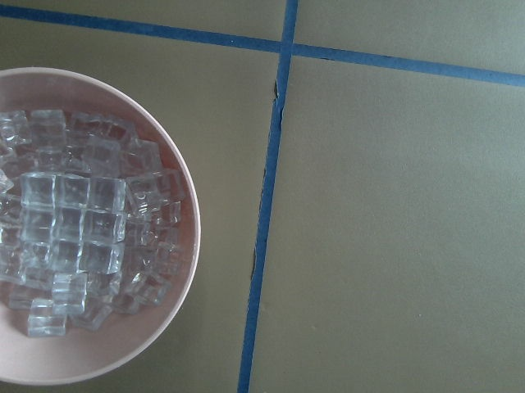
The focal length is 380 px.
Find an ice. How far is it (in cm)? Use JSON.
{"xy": [44, 323], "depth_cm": 28.1}
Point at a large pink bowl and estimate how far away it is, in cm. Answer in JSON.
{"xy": [83, 355], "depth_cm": 26.7}
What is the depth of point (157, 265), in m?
0.289
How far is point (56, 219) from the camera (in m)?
0.278
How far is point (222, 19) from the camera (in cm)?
32.8
